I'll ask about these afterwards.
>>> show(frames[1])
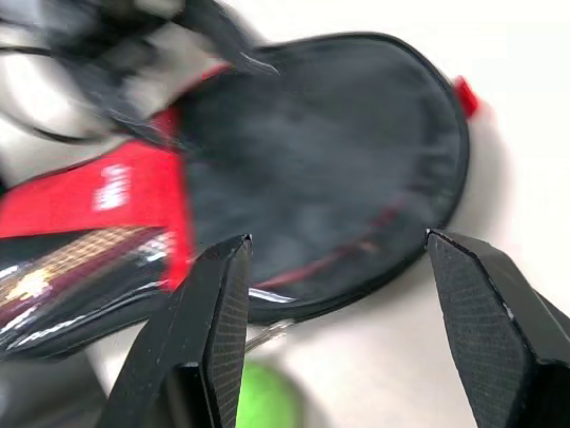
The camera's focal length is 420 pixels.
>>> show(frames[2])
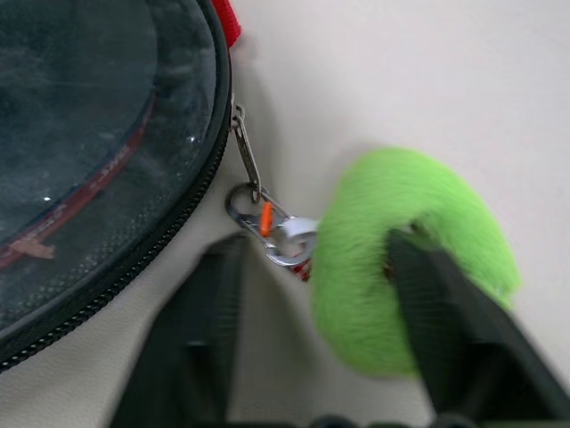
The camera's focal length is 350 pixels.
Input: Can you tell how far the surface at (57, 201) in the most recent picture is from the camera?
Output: approx. 0.086 meters
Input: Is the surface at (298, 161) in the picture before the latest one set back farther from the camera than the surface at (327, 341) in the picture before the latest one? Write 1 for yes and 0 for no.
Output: 1
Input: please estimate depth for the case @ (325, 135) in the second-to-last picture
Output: approx. 0.233 meters
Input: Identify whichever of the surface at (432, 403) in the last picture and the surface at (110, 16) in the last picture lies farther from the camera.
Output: the surface at (110, 16) in the last picture
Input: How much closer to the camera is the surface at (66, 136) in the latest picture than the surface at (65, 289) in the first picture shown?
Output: 0.139 meters
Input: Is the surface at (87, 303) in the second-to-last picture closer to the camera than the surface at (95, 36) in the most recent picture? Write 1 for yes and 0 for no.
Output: 0
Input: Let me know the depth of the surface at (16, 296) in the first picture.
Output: approx. 0.242 meters
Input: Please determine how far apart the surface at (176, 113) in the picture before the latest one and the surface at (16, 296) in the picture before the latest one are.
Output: approx. 0.143 meters
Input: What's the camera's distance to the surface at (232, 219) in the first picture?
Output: approx. 0.224 meters
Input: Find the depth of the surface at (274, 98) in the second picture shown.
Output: approx. 0.132 meters
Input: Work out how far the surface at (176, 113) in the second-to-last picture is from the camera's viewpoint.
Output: approx. 0.266 meters
